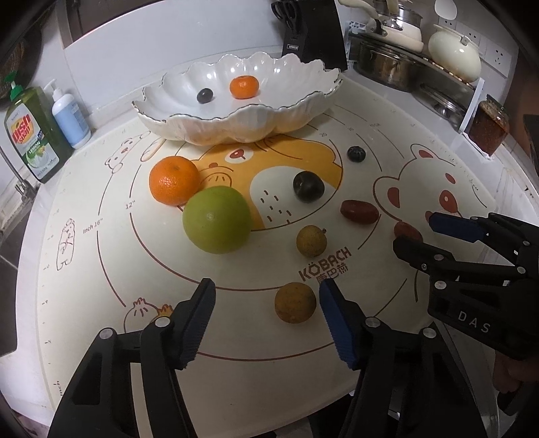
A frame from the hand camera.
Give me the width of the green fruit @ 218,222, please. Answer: about 4.6 centimetres
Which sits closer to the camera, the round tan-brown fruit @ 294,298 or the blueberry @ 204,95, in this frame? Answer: the round tan-brown fruit
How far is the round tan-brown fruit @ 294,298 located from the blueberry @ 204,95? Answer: about 31.9 centimetres
